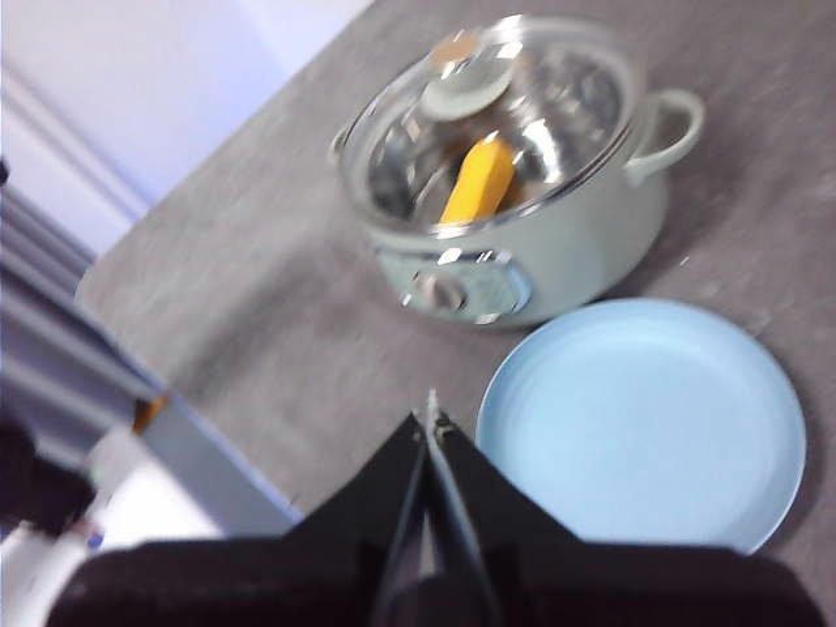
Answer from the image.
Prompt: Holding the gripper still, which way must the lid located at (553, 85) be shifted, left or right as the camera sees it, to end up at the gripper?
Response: left

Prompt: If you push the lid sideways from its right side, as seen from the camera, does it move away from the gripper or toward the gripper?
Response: toward the gripper

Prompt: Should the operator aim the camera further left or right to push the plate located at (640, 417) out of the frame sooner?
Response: left

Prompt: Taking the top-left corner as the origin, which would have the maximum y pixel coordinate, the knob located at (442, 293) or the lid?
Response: the knob

